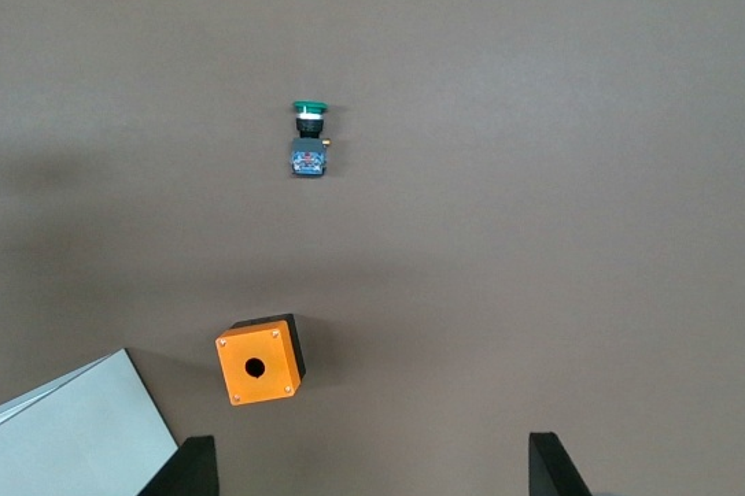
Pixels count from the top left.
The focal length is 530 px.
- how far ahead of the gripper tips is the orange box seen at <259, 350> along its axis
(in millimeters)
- Estimated 398 millimeters.
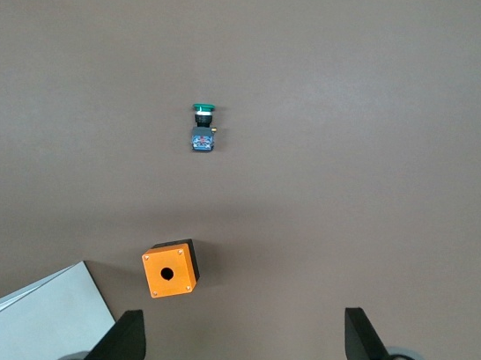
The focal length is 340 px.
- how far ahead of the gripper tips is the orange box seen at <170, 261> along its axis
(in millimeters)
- Estimated 397 millimeters.
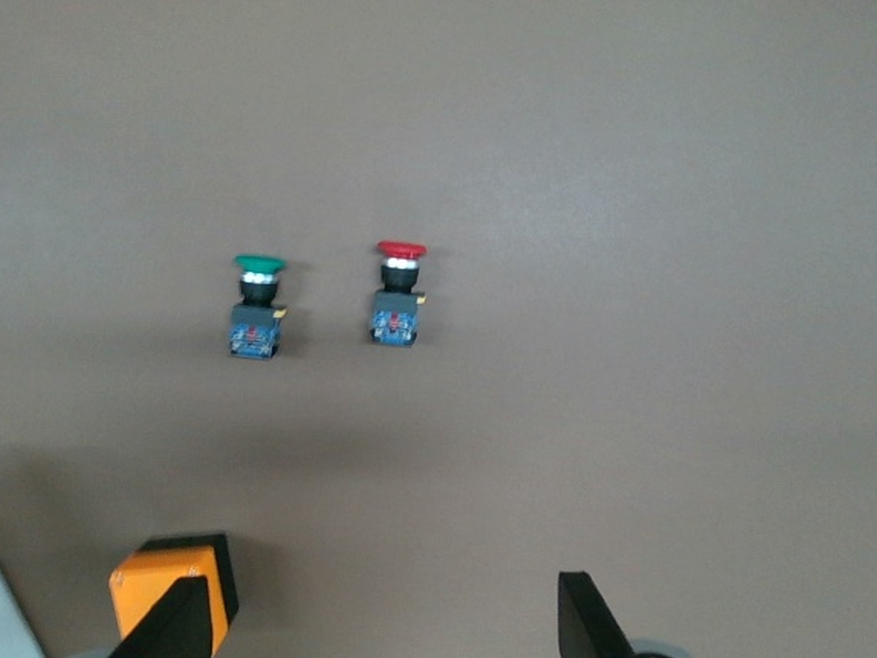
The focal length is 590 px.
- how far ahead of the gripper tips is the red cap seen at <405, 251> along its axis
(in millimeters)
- Estimated 297 millimeters.
